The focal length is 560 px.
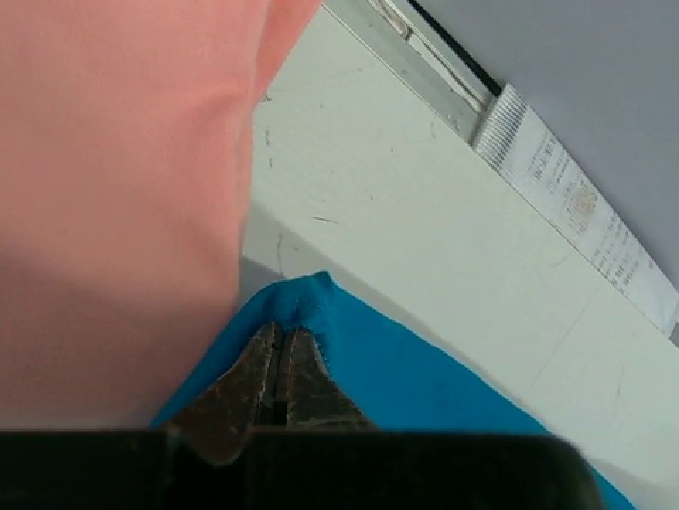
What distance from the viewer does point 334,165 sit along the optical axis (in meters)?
0.257

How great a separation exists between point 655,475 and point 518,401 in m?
0.239

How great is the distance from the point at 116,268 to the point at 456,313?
21.1 centimetres

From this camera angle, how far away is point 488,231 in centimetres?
32.8

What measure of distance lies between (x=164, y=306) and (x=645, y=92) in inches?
10.99

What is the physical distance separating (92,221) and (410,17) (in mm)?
229

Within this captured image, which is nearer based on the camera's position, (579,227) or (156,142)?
(156,142)

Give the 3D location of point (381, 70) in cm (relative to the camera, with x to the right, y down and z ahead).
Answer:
(2.0, -8.8, 27.1)

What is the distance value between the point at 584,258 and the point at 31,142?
1.182 feet

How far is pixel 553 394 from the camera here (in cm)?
38.5

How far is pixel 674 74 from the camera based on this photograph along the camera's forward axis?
0.287 metres

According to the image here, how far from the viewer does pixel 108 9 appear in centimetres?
13.0

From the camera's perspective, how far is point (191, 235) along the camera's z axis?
158 millimetres

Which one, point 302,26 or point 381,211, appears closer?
point 302,26

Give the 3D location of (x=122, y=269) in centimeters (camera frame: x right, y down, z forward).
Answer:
(-6.0, 0.4, 15.0)

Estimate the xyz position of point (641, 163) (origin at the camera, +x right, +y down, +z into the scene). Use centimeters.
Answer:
(19.4, -5.8, 36.9)

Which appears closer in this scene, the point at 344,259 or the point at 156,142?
the point at 156,142

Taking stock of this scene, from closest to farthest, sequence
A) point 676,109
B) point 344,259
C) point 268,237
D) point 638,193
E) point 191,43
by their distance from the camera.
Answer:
point 191,43
point 268,237
point 344,259
point 676,109
point 638,193

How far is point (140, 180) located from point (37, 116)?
29 millimetres

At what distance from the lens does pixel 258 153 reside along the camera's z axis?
232 millimetres

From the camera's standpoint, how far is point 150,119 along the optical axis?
0.144 metres

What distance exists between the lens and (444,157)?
11.88 inches

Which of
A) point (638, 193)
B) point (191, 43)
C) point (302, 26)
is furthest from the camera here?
point (638, 193)
